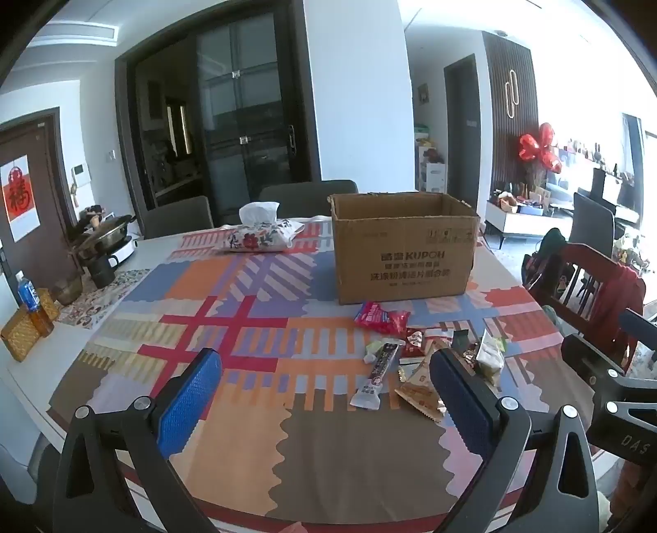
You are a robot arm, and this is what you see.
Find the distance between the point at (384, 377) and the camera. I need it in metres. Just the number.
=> 0.29
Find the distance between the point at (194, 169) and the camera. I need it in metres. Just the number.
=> 3.02
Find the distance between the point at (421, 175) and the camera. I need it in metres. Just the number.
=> 3.52
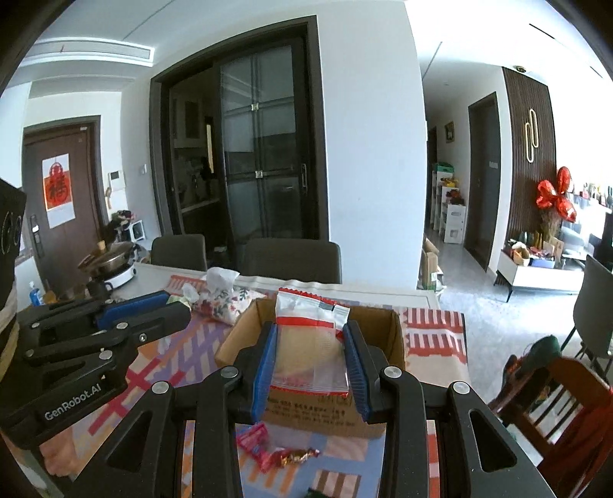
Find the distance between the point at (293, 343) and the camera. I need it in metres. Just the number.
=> 0.11
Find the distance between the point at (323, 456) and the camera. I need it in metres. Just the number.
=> 0.25
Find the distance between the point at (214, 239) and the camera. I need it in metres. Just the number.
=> 2.66
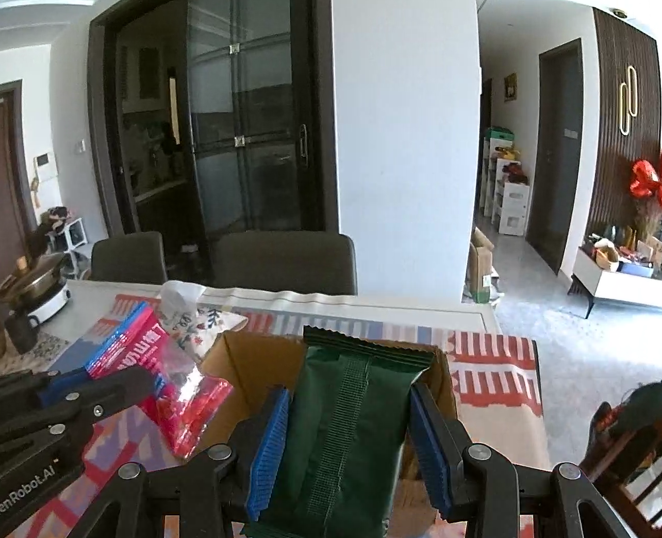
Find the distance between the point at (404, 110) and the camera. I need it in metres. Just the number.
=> 1.15
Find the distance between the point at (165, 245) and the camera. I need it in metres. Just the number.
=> 2.34
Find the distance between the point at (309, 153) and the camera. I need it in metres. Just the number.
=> 1.40
